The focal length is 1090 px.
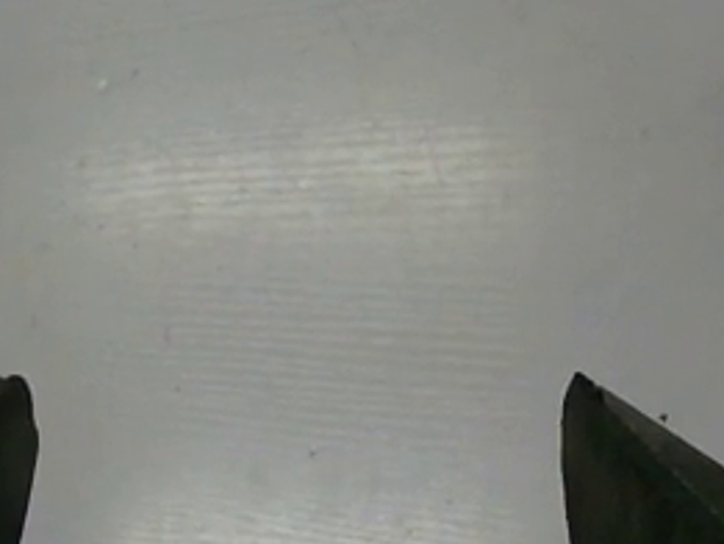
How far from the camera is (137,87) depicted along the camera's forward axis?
0.423 metres

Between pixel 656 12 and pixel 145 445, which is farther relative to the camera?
pixel 145 445

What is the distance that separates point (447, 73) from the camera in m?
0.381

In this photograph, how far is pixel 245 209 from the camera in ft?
1.333

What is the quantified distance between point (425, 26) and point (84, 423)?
20.2cm

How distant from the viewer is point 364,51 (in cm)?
39.1

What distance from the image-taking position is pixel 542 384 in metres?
0.367

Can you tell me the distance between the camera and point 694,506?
0.322 ft

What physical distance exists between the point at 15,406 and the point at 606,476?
2.92 inches

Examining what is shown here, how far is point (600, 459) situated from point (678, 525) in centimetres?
2.8

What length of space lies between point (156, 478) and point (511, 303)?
0.504 feet

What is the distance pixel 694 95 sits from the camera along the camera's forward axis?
352 mm

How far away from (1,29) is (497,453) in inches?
10.43

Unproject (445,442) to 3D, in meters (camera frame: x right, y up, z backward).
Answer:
(0.028, -0.059, -0.378)

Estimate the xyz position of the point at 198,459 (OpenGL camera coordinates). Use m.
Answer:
(-0.062, -0.071, -0.411)

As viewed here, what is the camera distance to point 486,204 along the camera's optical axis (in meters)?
0.375

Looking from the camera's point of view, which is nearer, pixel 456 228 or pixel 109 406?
pixel 456 228

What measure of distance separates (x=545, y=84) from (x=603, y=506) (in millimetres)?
263

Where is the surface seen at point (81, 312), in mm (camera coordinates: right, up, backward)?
(-111, -16, -430)

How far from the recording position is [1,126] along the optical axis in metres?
0.446

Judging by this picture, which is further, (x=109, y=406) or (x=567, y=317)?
(x=109, y=406)
